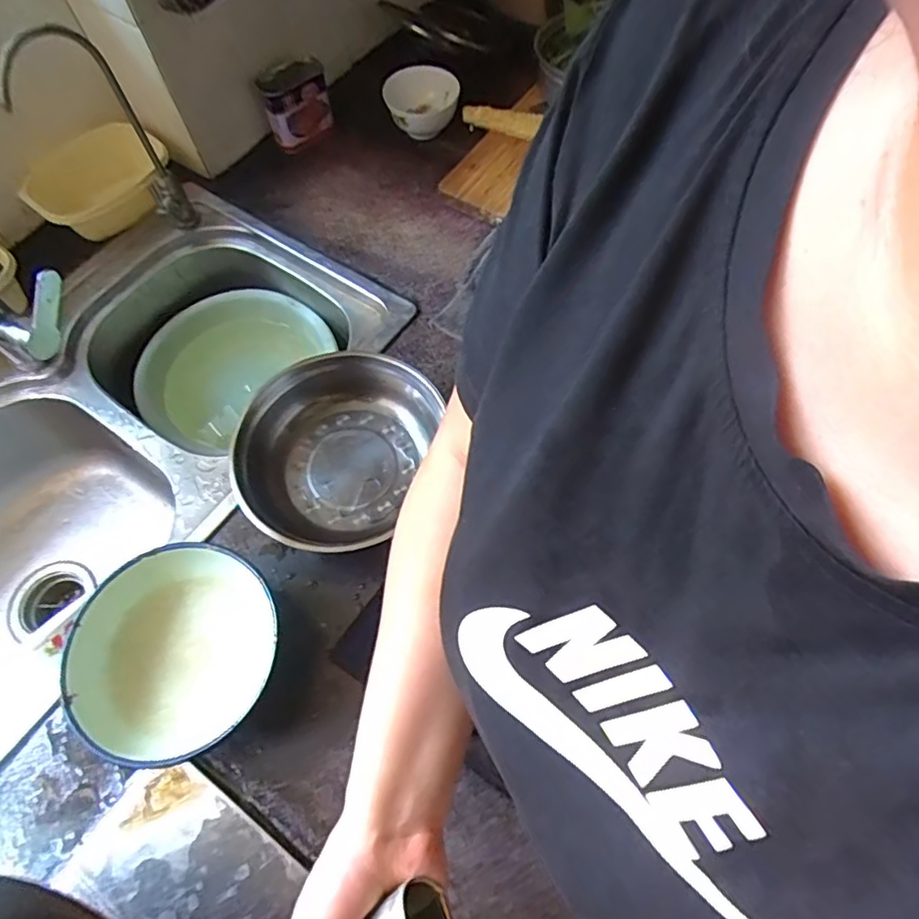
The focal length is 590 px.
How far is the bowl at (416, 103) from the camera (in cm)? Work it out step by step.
Edges: (381, 94), (460, 94)
Physical size: about 12.0 cm
Size in the image = 460 - 381 = 79 px
Distance = focal length * physical size / size in the image = 590 * 12.0 / 79 = 89.6 cm
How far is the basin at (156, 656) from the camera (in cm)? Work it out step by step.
Edges: (168, 545), (168, 765)
Physical size: about 20.0 cm
Size in the image = 765 - 545 = 220 px
Distance = focal length * physical size / size in the image = 590 * 20.0 / 220 = 53.6 cm
